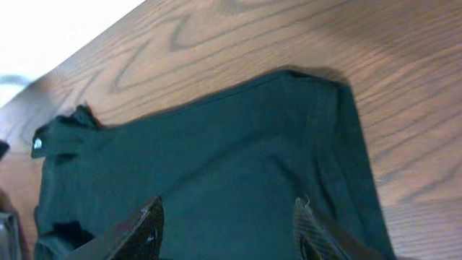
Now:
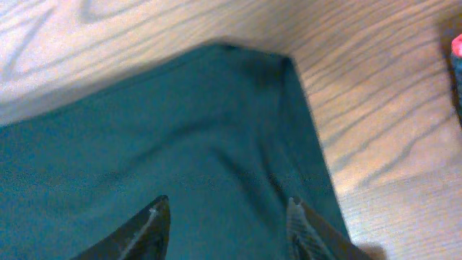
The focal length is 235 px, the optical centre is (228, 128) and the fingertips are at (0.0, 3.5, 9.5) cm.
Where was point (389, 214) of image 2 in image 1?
[431, 232]
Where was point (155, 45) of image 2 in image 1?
[227, 70]
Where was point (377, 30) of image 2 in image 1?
[424, 64]
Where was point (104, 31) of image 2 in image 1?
[187, 57]
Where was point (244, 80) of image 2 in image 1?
[302, 102]
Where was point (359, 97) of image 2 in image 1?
[406, 121]
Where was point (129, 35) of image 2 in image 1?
[207, 61]
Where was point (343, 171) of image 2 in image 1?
[387, 187]
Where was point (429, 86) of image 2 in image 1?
out of view
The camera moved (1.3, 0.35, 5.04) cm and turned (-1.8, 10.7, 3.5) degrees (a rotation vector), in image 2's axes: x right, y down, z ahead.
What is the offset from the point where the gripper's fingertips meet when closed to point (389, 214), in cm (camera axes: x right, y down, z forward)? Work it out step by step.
Match in image 1: (431, 232)
Lens distortion: small
Without the rotation = (431, 232) rotated by (1.8, -10.7, -3.5) degrees = (367, 201)
Parallax in x = 367 - 389 = -22 px
Pixels from centre = 367 - 228 = 139 px
Depth = (focal length · move right - pixels from centre · move ahead) / parallax = (235 · 1.3 - 139 · 5.04) / (-22) = (305.5 - 700.56) / (-22) = -395.06 / (-22) = 18.0 cm
Right of the camera ≈ 12.5 cm
Down from the camera ≈ 6.7 cm
From the fingertips = (right, down, depth) - fingertips = (12.5, 6.7, 18.0) - (0.0, 3.5, 9.5) = (12.5, 3.2, 8.5) cm
Between the fingers? no
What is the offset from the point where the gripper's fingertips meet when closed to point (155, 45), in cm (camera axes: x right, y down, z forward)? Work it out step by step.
Match in image 1: (227, 70)
Lens distortion: small
Without the rotation = (227, 70) rotated by (1.8, -10.7, -3.5) degrees = (178, 62)
Parallax in x = 178 - 155 = 23 px
Pixels from centre = 178 - 228 = -50 px
Depth = (focal length · move right - pixels from centre · move ahead) / parallax = (235 · 1.3 - (-50) · 5.04) / 23 = (305.5 - (-252)) / 23 = 557.5 / 23 = 24.2 cm
Right of the camera = (x - centre x) · depth / focal length = (155 - 228) · 24.2 / 235 = -7.5 cm
Down from the camera = (y - centre y) · depth / focal length = (45 - 128) · 24.2 / 235 = -8.5 cm
From the fingertips = (right, down, depth) - fingertips = (-7.5, -8.5, 24.2) - (0.0, 3.5, 9.5) = (-7.5, -12.0, 14.7) cm
Between the fingers? no
